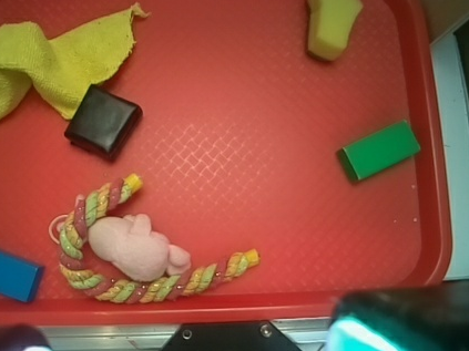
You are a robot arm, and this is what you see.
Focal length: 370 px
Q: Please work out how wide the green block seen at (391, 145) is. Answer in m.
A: around 0.029 m
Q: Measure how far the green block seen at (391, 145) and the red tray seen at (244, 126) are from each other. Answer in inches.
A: around 4.8 in
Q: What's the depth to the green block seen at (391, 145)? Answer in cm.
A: around 29.2 cm
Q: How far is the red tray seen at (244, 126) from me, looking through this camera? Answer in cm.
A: around 30.2 cm
